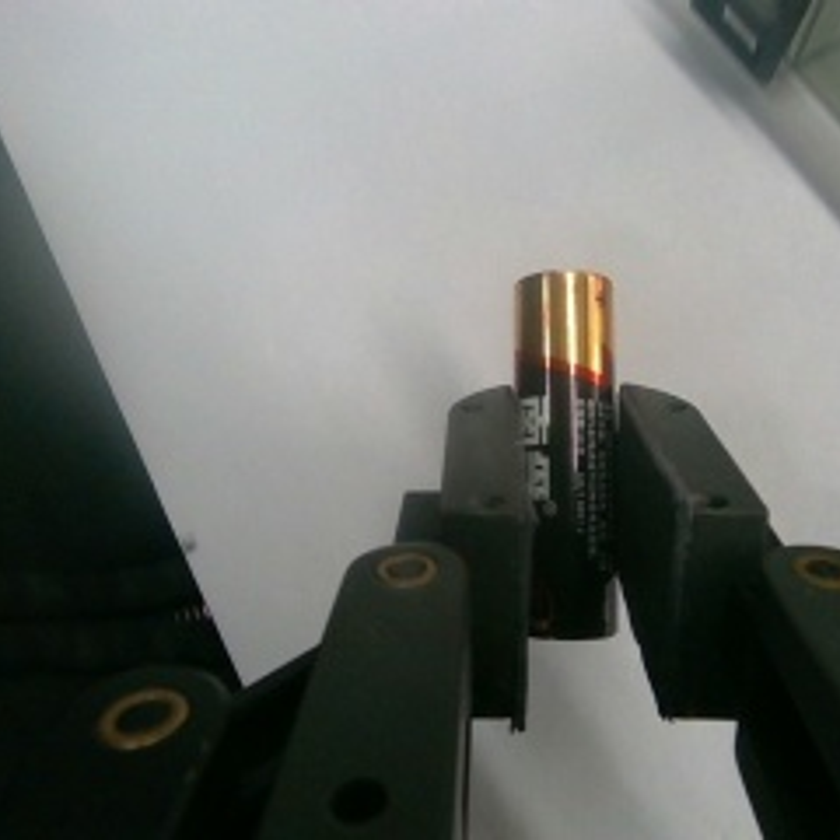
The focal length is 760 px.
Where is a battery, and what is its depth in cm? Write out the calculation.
Position in the image: (565, 334)
Edge pixels: (565, 271), (565, 638)
Apparent size = 638 − 271 = 367 px
Physical size ≈ 4.6 cm
Depth = focal length × physical size / apparent size = 760 × 4.6 / 367 = 9.5 cm
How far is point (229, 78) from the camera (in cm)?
19.0
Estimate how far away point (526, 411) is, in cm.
9.9
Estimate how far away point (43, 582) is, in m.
0.158
